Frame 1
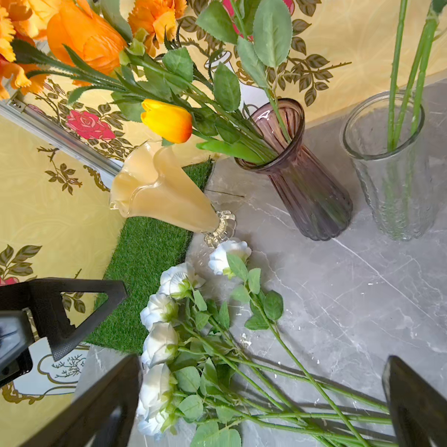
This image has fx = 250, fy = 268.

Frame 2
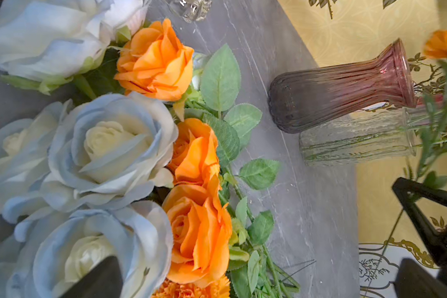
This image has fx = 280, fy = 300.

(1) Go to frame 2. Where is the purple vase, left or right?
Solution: right
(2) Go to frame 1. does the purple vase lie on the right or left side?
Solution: right
